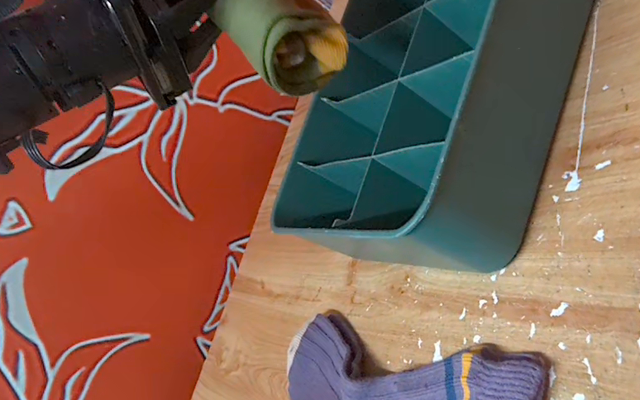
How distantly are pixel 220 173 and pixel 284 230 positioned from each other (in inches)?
16.84

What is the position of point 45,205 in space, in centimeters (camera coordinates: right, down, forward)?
(-32.4, 1.3, 77.1)

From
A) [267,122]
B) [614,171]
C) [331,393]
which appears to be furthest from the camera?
[267,122]

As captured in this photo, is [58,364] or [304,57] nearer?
[304,57]

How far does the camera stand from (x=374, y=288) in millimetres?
469

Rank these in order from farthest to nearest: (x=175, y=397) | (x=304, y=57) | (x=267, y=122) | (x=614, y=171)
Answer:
(x=267, y=122), (x=175, y=397), (x=304, y=57), (x=614, y=171)

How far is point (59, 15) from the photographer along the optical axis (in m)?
0.38

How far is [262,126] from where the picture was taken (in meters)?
0.90

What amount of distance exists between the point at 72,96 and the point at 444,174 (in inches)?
9.33

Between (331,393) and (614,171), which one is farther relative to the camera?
(331,393)

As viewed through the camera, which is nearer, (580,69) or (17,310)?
(580,69)

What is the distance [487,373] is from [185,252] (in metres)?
0.60

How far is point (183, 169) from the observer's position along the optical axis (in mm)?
843

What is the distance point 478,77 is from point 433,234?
84mm

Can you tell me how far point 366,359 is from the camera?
43.9 centimetres

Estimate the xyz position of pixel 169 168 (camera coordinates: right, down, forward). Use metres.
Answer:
(-0.196, -0.035, 0.836)

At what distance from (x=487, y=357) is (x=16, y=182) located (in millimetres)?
646

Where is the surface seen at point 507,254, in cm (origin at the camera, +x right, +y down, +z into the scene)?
(11.6, 3.1, 32.8)

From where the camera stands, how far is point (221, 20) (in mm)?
421

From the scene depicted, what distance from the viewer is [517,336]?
12.05 inches

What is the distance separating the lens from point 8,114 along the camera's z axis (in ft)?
1.25

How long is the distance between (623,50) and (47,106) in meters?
0.35

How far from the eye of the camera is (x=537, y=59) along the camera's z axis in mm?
331
